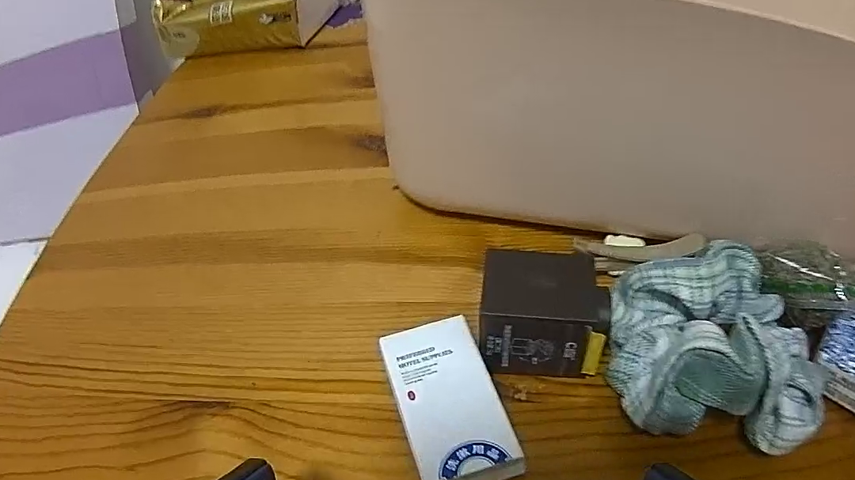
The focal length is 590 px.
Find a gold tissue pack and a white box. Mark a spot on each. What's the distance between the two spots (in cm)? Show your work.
Gold tissue pack: pixel (237, 1), depth: about 39.7 cm
White box: pixel (461, 440), depth: about 18.0 cm
Offset across the image: about 34.4 cm
Depth offset = 39.7 - 18.0 = 21.7 cm
Straight-line distance = sqrt(offset across the image^2 + depth offset^2) = sqrt(34.4^2 + 21.7^2) = 40.7 cm
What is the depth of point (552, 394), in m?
0.208
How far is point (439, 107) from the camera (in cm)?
21.8
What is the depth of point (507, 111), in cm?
21.2
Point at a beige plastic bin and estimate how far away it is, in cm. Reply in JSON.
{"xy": [580, 69], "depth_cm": 19.0}
